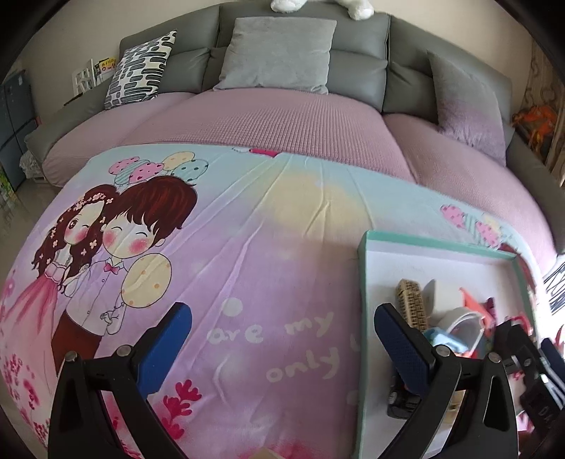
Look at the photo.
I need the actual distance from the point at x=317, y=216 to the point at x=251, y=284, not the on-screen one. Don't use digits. Eleven centimetres
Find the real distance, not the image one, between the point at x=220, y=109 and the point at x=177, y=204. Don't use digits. Thirty-eight centimetres
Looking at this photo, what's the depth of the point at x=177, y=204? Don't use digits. Twenty-five centimetres
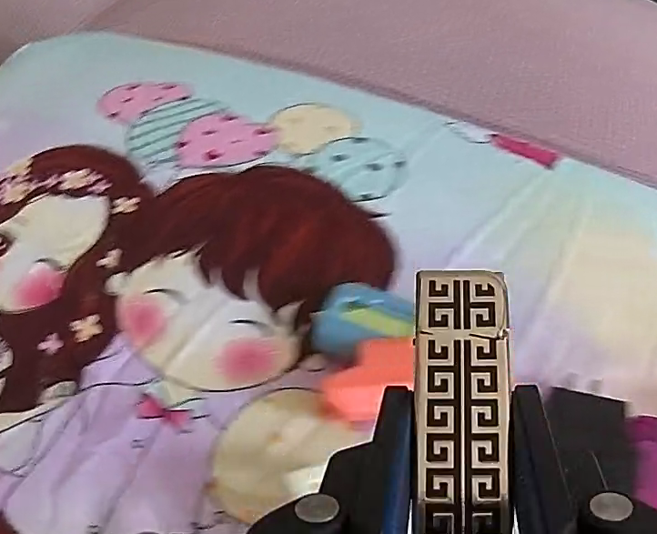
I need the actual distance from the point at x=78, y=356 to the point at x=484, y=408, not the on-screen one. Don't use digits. Twenty centimetres
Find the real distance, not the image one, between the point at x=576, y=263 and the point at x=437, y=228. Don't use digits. Eight centimetres
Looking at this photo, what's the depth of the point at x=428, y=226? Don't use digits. Thirty centimetres
